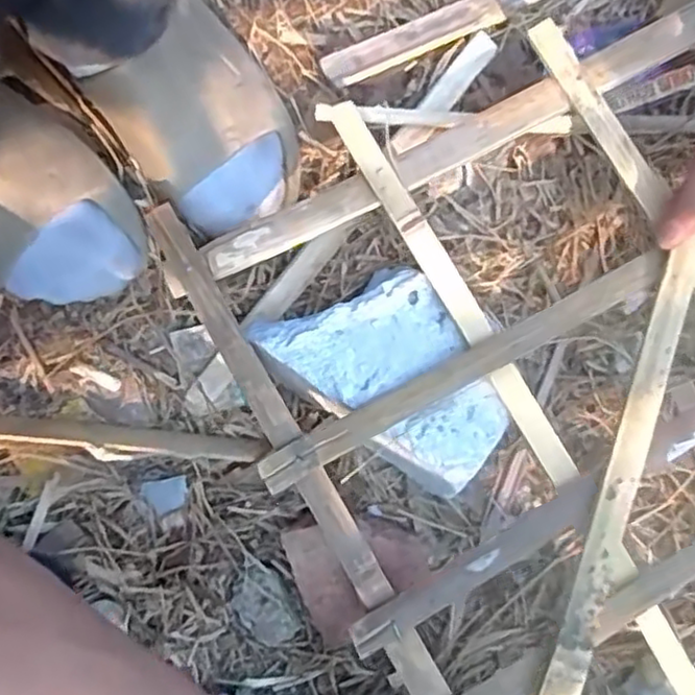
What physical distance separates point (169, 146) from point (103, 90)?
5.2 cm

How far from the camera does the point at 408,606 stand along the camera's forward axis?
0.382 meters

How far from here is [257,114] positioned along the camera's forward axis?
1.626 ft

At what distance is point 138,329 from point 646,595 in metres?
0.374

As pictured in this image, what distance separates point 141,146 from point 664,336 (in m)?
0.351

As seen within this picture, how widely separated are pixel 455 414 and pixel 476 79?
0.252 m

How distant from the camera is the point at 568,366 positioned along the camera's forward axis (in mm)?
482

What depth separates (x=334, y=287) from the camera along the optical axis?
19.85 inches

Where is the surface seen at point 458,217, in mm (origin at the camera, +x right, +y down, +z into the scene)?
(81, -93, 502)

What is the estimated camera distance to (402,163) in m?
0.458

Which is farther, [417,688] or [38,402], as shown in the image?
[38,402]

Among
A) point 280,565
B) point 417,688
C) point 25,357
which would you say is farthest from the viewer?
point 25,357

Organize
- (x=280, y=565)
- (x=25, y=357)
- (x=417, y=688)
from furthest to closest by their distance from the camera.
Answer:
(x=25, y=357), (x=280, y=565), (x=417, y=688)

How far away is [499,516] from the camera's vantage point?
457 mm

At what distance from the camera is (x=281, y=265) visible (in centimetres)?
51.2

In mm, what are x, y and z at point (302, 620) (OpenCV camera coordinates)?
(-29, 182, 460)

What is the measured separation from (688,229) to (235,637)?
1.245ft

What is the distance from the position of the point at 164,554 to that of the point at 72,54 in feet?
0.999

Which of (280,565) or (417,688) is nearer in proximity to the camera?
(417,688)

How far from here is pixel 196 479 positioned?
0.473 meters

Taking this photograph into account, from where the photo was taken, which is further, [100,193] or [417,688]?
[100,193]

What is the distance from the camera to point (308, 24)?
0.524 m

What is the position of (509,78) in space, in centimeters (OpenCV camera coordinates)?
(11.7, -19.1, 49.9)
